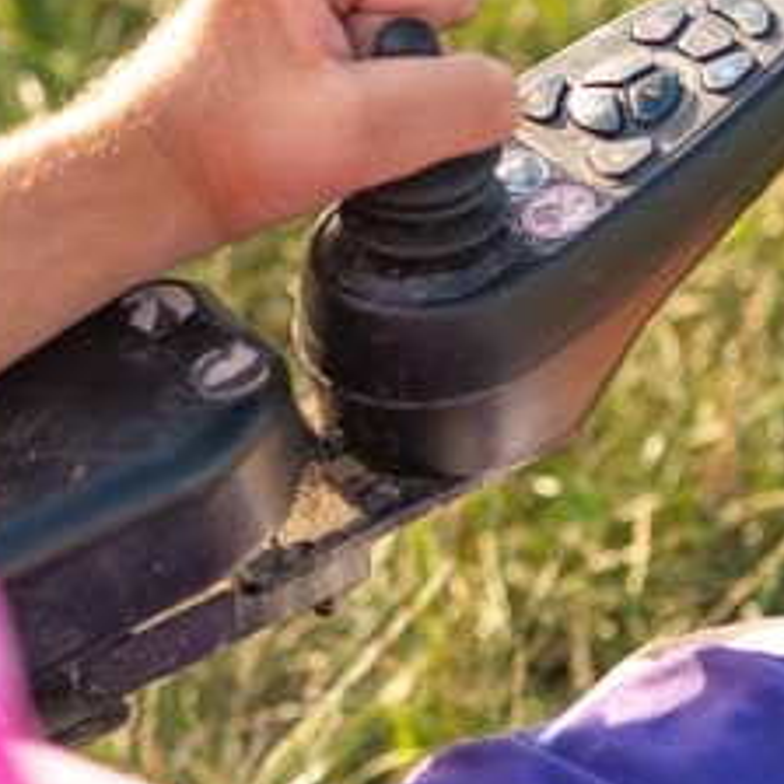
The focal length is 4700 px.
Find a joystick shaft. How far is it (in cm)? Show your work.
Location: (428, 194)
Edge pixels: (414, 19), (435, 267)
Apparent span = √((435 - 414)² + (267 - 19)²) = 249 px
True span ≈ 7.1 cm
Distance from the camera = focal length · true span / apparent span = 4700 · 7.1 / 249 = 134.0 cm
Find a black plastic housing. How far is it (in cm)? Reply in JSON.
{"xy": [572, 295], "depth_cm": 134.4}
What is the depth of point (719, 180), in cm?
137.8
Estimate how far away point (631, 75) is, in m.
1.399
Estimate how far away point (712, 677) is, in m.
1.295
